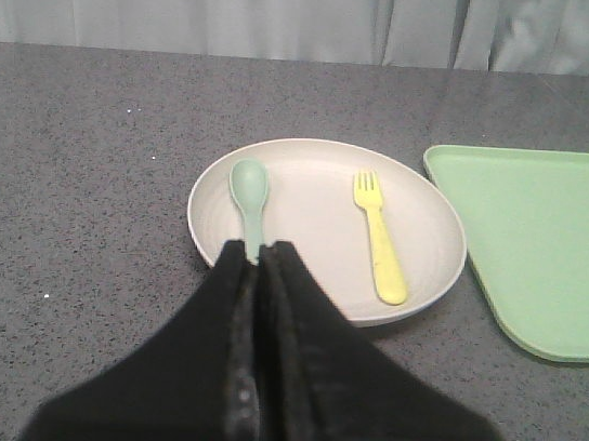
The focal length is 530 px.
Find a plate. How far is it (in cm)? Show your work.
Location: (312, 213)
Edge pixels: (203, 172), (457, 276)
Span in pixels = sqrt((457 - 203)**2 + (276 - 172)**2) = 274 px
Actual span ~ 22.1 cm
Depth = focal length * actual span / span in pixels = 530 * 22.1 / 274 = 42.7 cm
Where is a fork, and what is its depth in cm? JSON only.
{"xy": [391, 289], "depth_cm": 39.5}
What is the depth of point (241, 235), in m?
0.44
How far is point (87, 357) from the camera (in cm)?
34.1
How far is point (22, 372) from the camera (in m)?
0.33
